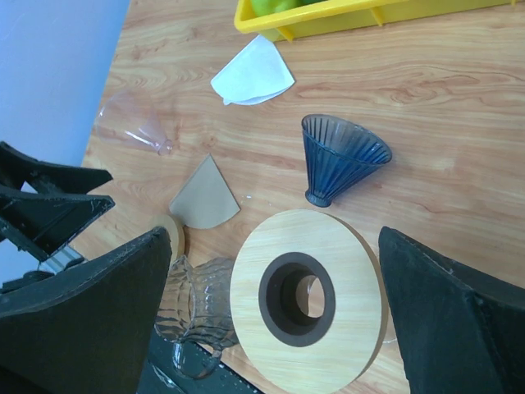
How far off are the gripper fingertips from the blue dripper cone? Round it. Around 9 in.
